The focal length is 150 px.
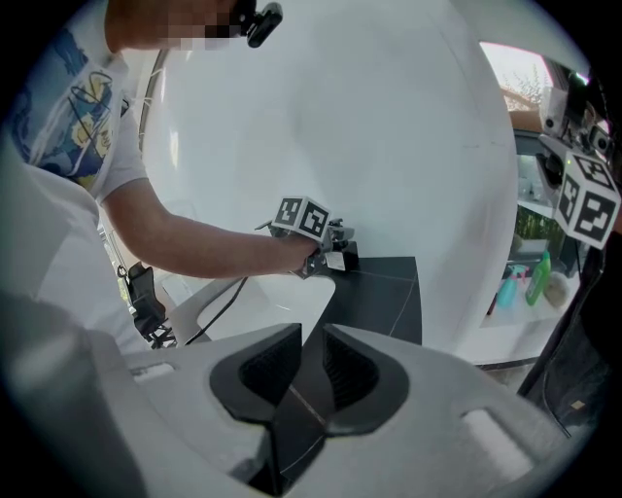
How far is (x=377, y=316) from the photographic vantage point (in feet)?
0.782

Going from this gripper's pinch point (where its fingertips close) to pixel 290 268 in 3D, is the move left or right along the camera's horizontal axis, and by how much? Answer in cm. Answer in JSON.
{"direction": "left", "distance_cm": 3.4}

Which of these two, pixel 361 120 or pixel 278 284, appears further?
pixel 278 284

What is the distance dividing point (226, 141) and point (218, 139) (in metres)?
0.069

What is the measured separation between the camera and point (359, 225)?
1.351 feet

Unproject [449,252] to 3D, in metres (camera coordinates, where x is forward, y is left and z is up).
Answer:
(0.312, -0.372, -0.009)

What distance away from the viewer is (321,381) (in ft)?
0.539

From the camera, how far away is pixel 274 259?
0.245 m

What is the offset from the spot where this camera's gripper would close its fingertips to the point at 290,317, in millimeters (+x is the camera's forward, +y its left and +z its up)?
(342, 63, -169)

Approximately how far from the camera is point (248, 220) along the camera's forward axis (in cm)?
61.5

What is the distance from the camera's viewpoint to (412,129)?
24.3 cm

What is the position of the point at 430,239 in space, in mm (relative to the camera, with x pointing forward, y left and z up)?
(329, -314, 25)

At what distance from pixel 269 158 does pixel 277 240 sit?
354 millimetres

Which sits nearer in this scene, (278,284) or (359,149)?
(359,149)

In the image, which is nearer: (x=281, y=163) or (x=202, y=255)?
(x=202, y=255)

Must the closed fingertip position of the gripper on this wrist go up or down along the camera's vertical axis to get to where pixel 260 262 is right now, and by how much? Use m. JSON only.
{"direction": "up", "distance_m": 0.032}

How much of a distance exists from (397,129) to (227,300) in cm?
72.4

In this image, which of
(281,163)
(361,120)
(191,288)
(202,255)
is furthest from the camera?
(191,288)

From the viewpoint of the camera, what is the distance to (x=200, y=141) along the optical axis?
0.541 meters

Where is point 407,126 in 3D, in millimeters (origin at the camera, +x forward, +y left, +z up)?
(245, -221, 282)

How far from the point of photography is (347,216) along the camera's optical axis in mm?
418

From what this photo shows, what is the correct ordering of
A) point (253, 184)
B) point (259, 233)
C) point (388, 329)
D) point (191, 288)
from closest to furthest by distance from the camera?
point (388, 329) → point (253, 184) → point (259, 233) → point (191, 288)

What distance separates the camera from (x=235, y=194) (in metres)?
0.581

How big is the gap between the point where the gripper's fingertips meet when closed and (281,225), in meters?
0.187

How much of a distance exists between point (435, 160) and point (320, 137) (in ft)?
0.980

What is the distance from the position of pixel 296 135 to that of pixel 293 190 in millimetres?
168

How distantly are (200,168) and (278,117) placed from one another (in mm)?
561
